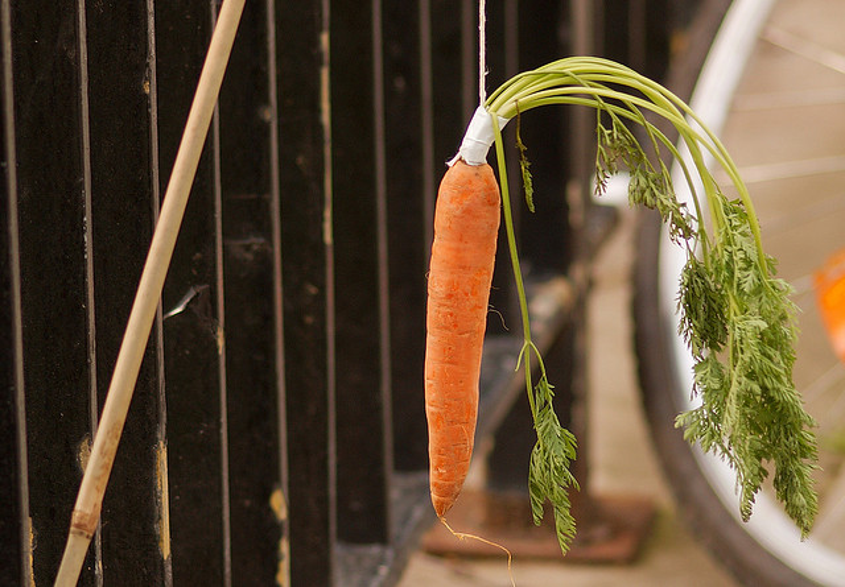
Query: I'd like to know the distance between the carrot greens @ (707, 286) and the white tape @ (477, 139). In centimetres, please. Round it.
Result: About 15 cm.
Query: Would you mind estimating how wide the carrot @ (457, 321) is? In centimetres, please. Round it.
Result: 3 cm, roughly.
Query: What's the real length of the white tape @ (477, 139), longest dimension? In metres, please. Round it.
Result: My estimate is 0.03 m.
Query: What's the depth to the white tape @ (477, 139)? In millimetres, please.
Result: The white tape @ (477, 139) sits about 935 mm away.
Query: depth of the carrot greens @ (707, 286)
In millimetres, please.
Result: The depth is 974 mm.
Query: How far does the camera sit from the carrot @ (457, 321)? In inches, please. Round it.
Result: The camera is 40 in from the carrot @ (457, 321).
